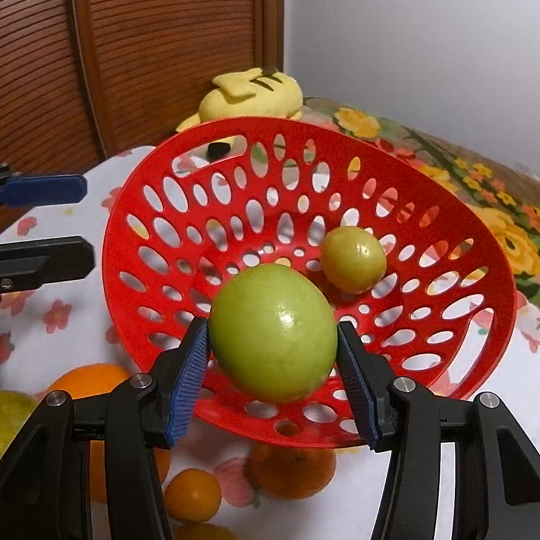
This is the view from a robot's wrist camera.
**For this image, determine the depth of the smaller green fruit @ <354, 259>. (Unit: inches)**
About 8.2 inches

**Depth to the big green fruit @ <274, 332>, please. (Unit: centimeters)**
About 9.4 centimeters

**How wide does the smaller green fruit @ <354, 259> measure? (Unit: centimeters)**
About 5.3 centimeters

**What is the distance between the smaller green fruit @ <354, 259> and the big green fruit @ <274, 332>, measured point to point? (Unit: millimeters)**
About 129 millimeters

